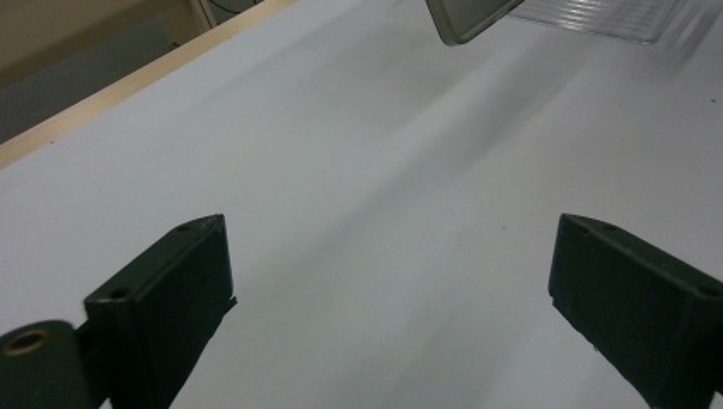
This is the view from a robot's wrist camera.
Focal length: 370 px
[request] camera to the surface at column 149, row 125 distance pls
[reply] Around 0.323 m
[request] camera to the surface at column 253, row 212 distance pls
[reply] Around 0.244 m
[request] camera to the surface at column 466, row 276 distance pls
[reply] Around 0.195 m
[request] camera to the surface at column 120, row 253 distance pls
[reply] Around 0.237 m
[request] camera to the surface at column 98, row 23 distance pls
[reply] Around 1.313 m
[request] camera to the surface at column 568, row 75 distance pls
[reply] Around 0.289 m
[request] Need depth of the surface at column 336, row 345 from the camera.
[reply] Around 0.182 m
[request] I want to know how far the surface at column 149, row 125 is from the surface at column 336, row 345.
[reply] Around 0.264 m
